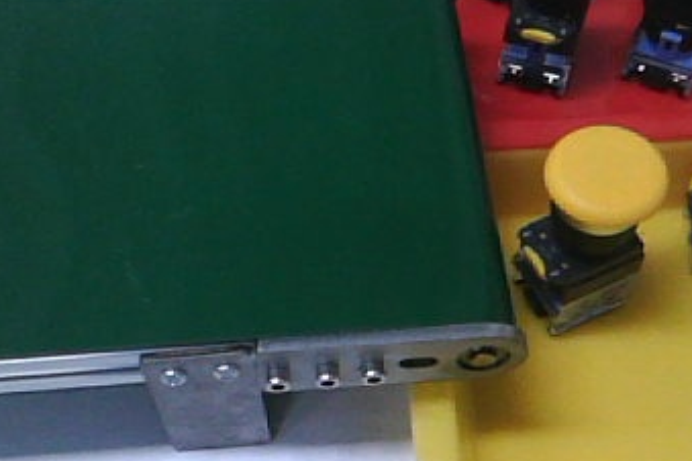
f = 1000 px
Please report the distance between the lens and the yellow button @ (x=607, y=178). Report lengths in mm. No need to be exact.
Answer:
That's 309mm.
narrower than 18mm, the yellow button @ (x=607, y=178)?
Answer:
no
